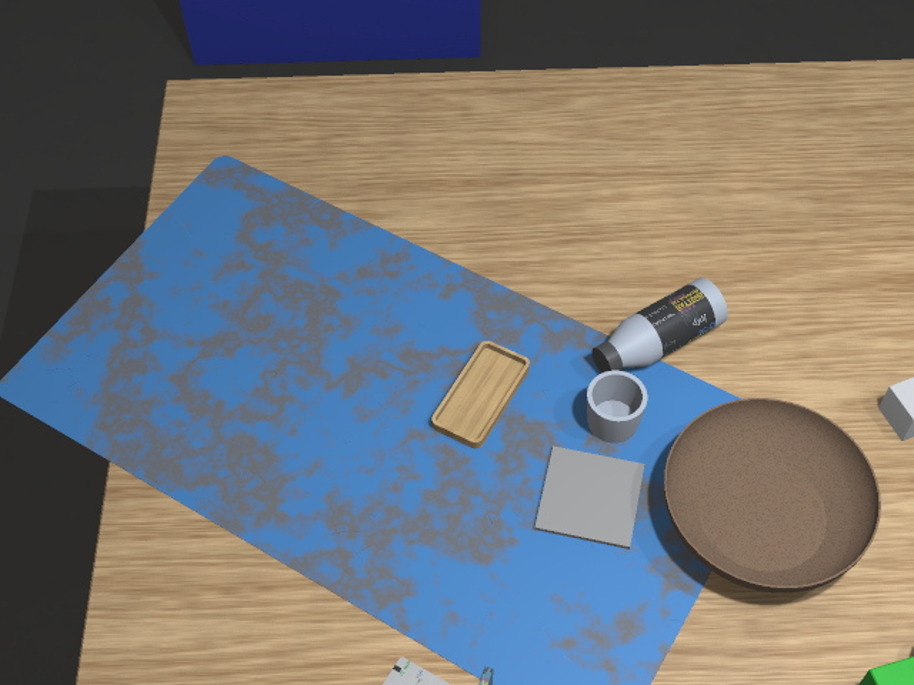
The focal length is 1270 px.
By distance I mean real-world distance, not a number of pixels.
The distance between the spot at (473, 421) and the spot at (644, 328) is 18 cm.
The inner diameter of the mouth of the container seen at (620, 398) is 4 cm.
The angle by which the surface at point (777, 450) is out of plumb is 57 deg.
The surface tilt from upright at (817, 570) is 52 deg.
